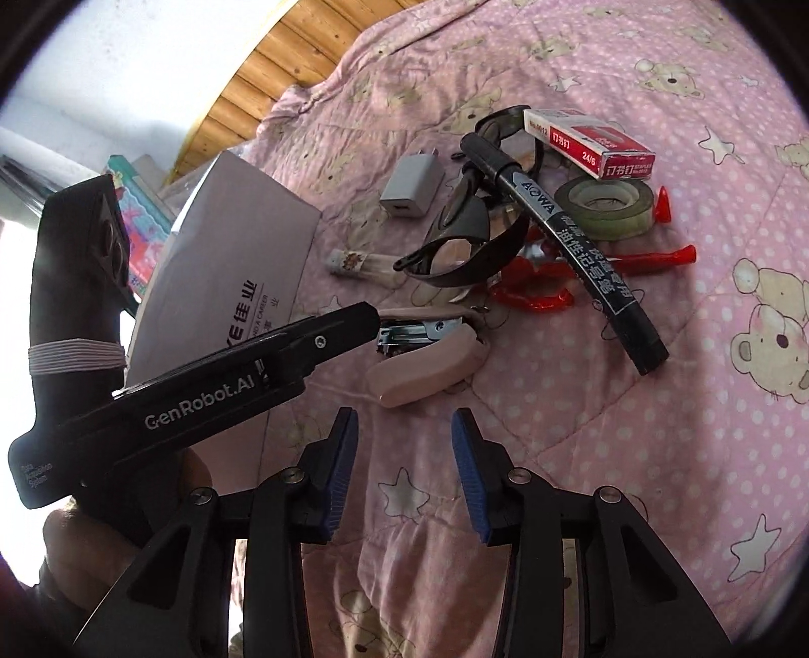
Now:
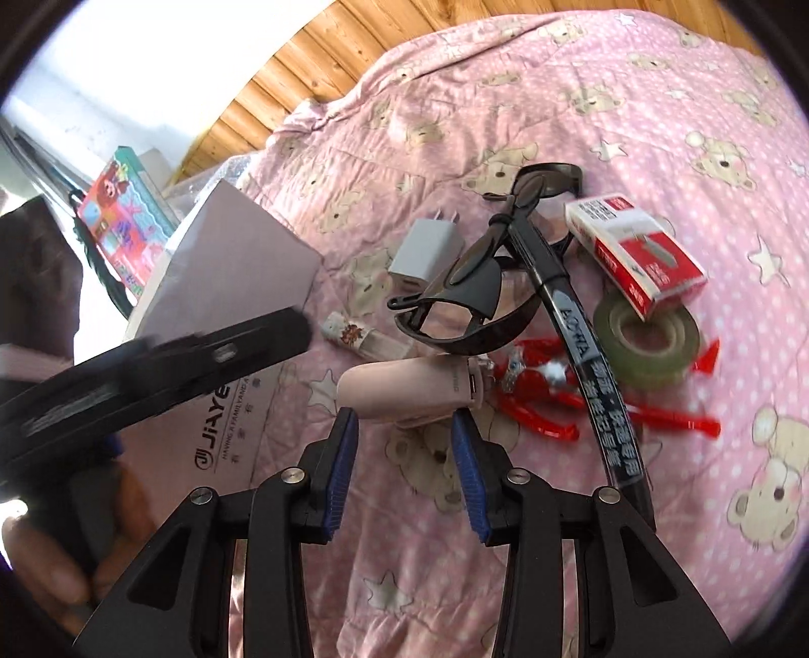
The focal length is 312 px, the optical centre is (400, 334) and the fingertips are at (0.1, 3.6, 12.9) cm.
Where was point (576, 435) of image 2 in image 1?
[564, 301]
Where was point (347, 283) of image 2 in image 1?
[345, 225]
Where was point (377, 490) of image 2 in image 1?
[386, 390]
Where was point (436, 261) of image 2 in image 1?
[420, 185]
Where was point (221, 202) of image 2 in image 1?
[225, 170]
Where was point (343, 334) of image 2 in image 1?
[344, 262]
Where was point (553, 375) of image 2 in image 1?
[533, 255]
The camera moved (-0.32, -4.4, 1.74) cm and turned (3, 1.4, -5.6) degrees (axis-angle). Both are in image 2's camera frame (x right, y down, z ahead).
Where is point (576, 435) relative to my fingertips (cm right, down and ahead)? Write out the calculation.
Same point in image 1: (564, 301)
Lens distortion: too large to triangulate
Estimated depth ≈ 10.5 cm
Right of the camera ≈ 7.0 cm
Down from the camera ≈ 4.0 cm
Offset = (right, down, depth) − fingertips = (7.0, 4.0, 10.5) − (0.1, 3.6, 12.9) = (6.9, 0.4, -2.4) cm
Would closing now pinch that exact spot? no
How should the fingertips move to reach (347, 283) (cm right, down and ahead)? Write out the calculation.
Same point in image 1: (345, 225)
Lens distortion: too large to triangulate
Estimated depth ≈ 23.6 cm
Right of the camera ≈ -4.1 cm
Down from the camera ≈ -4.0 cm
Offset = (right, down, depth) − fingertips = (-4.1, -4.0, 23.6) − (0.1, 3.6, 12.9) = (-4.2, -7.6, 10.7) cm
Would closing now pinch that exact spot? no
